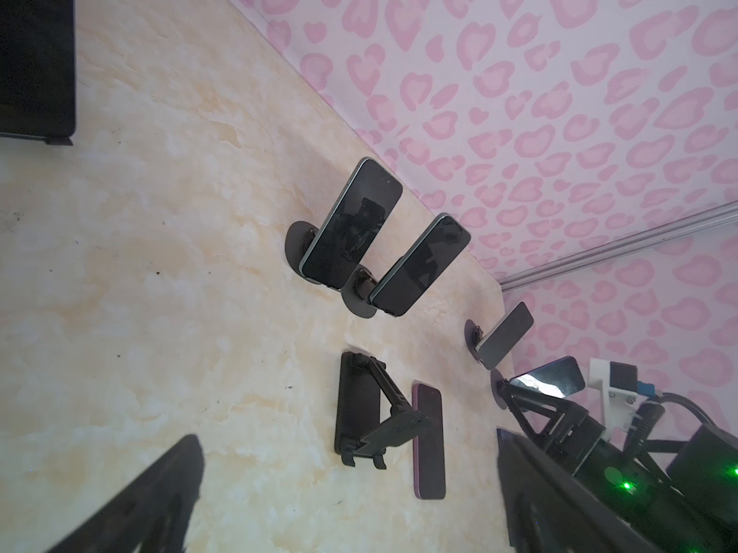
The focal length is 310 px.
(1) the spot at pixel [85, 126] further from lens than the spot at pixel [420, 344]
Options: No | Yes
Solution: No
(2) What's the camera depth reading for the spot at pixel [223, 381]?
Options: 58 cm | 29 cm | 7 cm | 14 cm
Solution: 29 cm
(3) The spot at pixel [598, 471] or the spot at pixel [102, 518]: which one is nearer the camera?
Options: the spot at pixel [102, 518] | the spot at pixel [598, 471]
Solution: the spot at pixel [102, 518]
(4) How far is the spot at pixel [480, 96] from where the picture was taken?
Options: 28 cm | 58 cm | 14 cm | 119 cm
Solution: 58 cm
(5) Tell me how far it is between the spot at pixel [420, 344] and the spot at pixel [85, 126].
Options: 51 cm | 109 cm
Solution: 51 cm
(6) How far apart, point to point, are the spot at pixel [598, 471] and the spot at pixel [480, 96]?
Options: 56 cm | 115 cm
Solution: 56 cm
